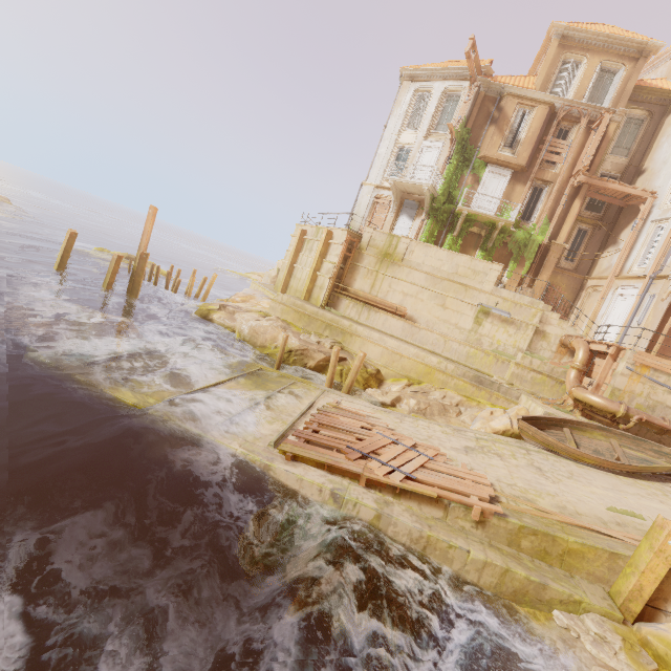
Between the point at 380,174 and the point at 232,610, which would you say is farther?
the point at 380,174

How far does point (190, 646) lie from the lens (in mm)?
4641

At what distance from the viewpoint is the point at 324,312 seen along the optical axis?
63.8 feet

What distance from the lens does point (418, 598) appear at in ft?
21.9

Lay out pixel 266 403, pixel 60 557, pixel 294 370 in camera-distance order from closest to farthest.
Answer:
pixel 60 557, pixel 266 403, pixel 294 370

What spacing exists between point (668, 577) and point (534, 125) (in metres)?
24.2

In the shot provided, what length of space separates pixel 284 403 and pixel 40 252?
2638 centimetres

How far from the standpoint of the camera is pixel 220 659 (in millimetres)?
4590

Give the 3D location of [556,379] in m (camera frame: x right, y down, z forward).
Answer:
(10.72, 2.11, 16.30)

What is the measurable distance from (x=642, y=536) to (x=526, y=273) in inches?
715

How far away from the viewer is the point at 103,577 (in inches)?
205

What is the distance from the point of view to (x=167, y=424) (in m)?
8.33

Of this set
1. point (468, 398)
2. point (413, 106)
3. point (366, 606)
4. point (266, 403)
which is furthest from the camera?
point (413, 106)

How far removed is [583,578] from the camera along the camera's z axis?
7145 mm

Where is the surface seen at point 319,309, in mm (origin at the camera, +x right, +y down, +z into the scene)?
(-948, -1498, 19562)

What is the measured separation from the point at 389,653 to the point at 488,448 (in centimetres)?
742

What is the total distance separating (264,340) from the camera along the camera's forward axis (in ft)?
60.0

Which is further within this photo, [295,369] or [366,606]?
[295,369]

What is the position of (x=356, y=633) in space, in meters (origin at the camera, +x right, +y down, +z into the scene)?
(0.36, 5.01, 5.64)

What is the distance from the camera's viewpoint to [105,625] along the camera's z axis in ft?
15.1

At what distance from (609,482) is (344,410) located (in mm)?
8670

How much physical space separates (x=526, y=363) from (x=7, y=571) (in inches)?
735

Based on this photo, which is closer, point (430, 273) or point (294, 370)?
point (294, 370)
